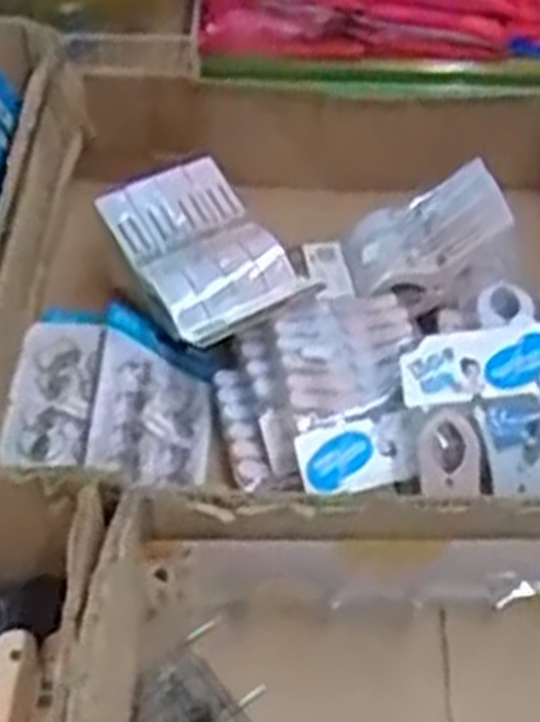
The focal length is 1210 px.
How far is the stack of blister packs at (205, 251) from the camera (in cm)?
101.0
